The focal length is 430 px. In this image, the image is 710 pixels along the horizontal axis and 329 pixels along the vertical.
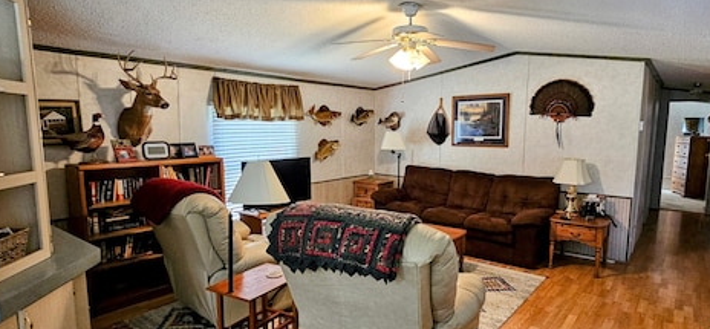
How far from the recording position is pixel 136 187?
3887 mm

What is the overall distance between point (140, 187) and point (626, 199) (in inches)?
190

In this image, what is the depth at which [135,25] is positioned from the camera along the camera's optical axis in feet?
10.5

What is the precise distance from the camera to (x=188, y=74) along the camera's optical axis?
4535 mm

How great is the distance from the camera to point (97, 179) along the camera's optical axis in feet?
12.5

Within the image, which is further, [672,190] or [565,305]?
[672,190]

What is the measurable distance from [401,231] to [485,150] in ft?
13.1

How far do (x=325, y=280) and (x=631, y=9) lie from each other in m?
2.52

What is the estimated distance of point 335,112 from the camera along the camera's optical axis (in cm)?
616

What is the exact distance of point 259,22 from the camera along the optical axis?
3.32 meters

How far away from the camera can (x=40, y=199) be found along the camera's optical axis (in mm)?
1978

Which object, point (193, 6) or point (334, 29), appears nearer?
point (193, 6)

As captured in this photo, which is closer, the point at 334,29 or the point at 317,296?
the point at 317,296

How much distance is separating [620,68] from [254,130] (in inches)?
164

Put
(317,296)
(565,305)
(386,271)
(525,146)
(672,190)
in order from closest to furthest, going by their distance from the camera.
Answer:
(386,271) < (317,296) < (565,305) < (525,146) < (672,190)

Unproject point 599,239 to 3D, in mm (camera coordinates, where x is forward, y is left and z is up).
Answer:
(4167, -2453, -754)

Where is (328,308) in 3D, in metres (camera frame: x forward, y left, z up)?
(2.23, 0.13, -0.75)

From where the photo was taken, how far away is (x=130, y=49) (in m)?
3.86

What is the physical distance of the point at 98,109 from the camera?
154 inches

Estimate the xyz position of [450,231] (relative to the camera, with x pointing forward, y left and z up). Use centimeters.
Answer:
(423, -96, -67)

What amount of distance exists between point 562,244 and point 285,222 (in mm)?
4036

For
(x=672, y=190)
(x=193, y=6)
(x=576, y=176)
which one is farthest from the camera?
(x=672, y=190)

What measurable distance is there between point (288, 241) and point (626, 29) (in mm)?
3000
